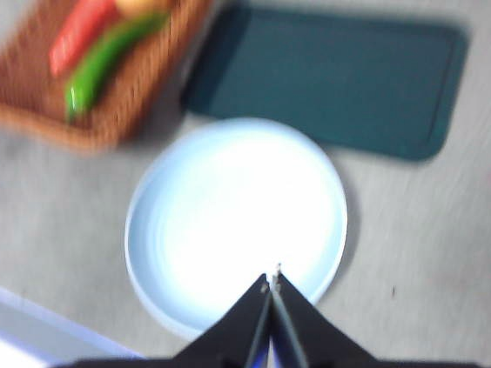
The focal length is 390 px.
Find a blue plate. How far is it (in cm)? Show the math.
Pixel: (239, 218)
Edge pixels: (126, 253), (343, 190)
Span in pixels = √((343 − 126)² + (253 − 190)²) = 226 px
True span ≈ 20.1 cm
Depth = focal length × true span ÷ span in pixels = 390 × 20.1 ÷ 226 = 34.7 cm
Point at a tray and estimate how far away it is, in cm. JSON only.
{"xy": [334, 78], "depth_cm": 39.0}
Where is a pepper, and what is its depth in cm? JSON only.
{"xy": [104, 61], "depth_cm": 41.3}
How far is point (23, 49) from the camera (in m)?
0.429
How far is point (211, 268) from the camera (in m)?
0.353
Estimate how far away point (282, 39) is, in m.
0.419
